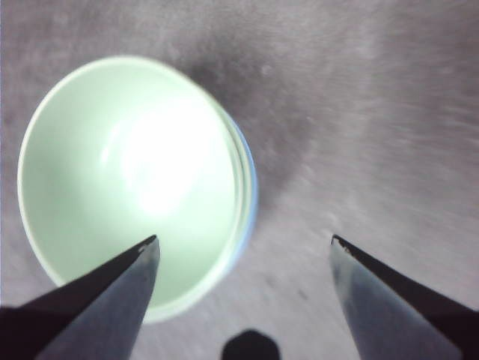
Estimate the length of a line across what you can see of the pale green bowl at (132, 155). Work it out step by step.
Actual size ≈ 14.2 cm
Edge pixels: (24, 138), (249, 232)
Size in pixels = √((249 − 24)² + (232 − 138)²) = 244 px
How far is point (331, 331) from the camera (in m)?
0.236
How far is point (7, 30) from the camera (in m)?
0.294
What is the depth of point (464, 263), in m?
0.222
